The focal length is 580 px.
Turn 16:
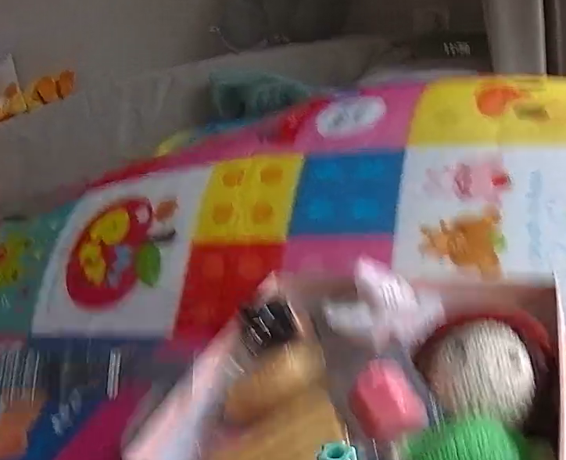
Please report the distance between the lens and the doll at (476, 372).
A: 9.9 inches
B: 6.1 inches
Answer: A: 9.9 inches
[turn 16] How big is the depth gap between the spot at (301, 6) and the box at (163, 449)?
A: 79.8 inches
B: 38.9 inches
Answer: B: 38.9 inches
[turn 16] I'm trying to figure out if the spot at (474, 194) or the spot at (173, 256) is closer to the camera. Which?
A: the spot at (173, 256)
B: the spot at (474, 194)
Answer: B: the spot at (474, 194)
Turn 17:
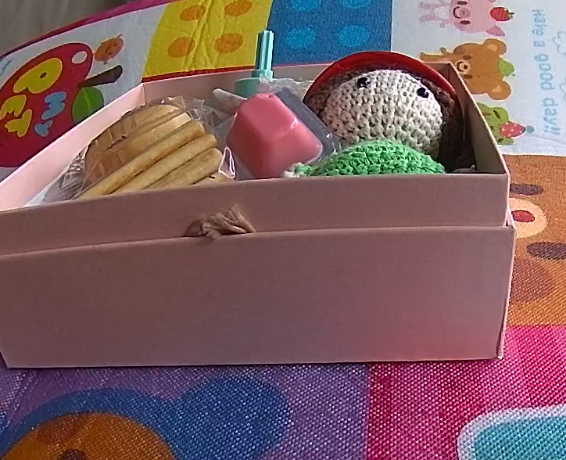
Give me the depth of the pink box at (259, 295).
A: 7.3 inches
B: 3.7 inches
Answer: A: 7.3 inches
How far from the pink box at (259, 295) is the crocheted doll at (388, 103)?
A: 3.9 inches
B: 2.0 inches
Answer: A: 3.9 inches
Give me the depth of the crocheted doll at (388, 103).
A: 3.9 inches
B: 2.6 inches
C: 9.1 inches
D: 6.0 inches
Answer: C: 9.1 inches
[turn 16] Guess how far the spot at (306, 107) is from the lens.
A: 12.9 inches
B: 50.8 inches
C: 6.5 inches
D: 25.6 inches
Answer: D: 25.6 inches
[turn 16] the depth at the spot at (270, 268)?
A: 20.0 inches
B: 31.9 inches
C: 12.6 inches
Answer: A: 20.0 inches
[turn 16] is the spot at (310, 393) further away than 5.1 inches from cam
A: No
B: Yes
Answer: B: Yes
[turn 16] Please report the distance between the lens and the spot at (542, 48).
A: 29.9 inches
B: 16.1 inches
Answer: A: 29.9 inches
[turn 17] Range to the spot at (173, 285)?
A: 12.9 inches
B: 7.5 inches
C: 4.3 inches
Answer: B: 7.5 inches
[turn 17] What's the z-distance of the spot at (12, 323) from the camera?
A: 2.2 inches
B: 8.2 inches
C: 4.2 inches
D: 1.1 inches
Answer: B: 8.2 inches
